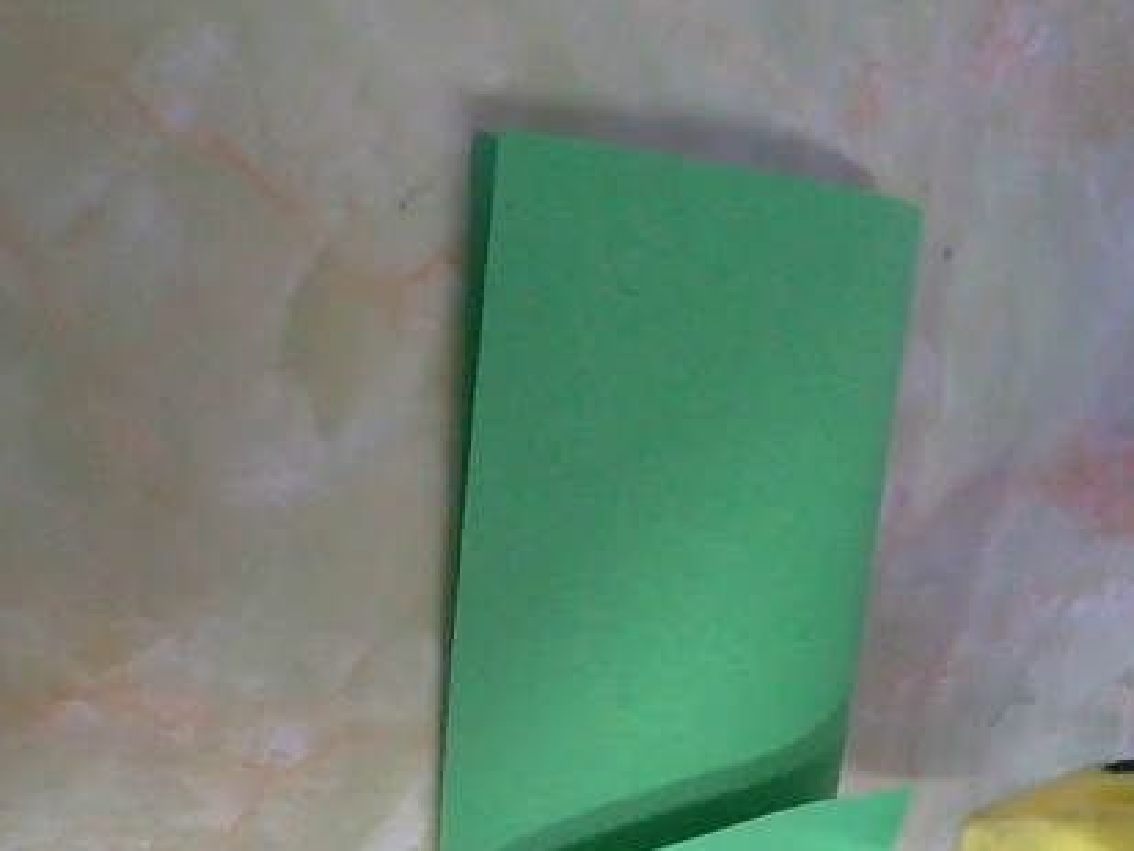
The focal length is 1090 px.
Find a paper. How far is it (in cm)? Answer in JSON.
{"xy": [681, 499], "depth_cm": 16.9}
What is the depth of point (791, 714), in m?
0.199
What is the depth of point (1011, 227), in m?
0.230
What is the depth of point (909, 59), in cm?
19.3
